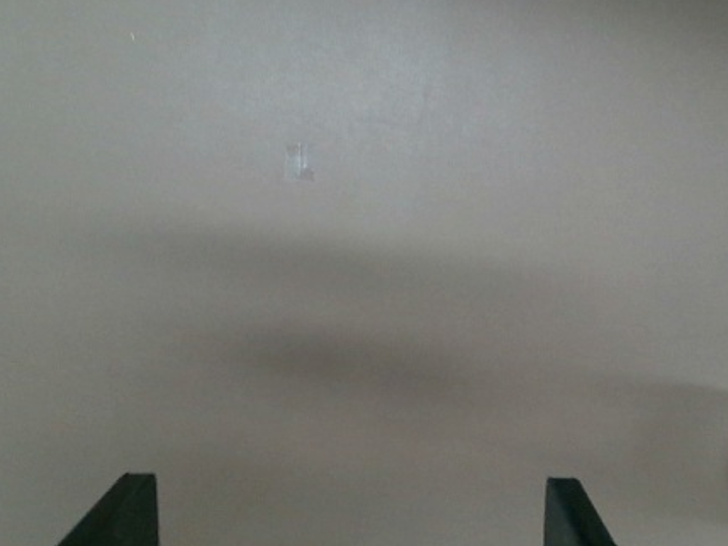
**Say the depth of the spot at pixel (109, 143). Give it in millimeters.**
525 millimeters

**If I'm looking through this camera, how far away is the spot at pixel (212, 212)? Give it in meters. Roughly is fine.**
0.54 meters

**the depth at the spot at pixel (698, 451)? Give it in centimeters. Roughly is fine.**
58 centimeters

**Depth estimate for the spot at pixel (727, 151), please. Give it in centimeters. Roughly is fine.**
53 centimeters

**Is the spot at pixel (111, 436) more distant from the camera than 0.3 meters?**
yes

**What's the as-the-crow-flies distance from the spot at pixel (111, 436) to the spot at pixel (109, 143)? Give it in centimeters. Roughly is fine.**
25 centimeters

